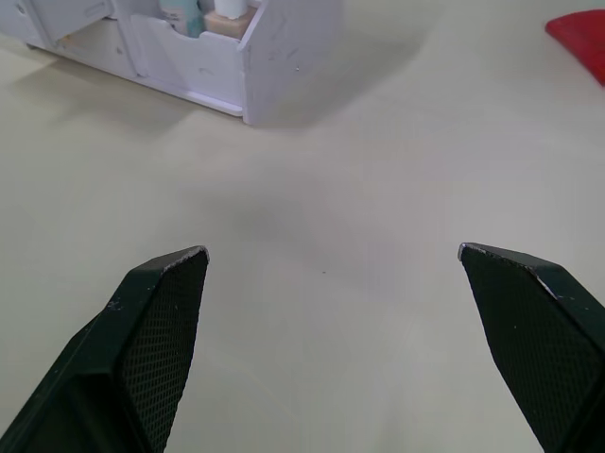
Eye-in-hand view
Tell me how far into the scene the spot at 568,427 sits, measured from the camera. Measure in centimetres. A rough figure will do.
6 cm
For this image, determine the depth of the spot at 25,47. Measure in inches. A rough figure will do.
16 in
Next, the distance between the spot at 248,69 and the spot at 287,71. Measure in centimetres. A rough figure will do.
6 cm
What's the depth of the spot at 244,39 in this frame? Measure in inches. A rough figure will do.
10 in
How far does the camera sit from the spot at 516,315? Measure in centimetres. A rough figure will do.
8 cm
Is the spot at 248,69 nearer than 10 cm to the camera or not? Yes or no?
No
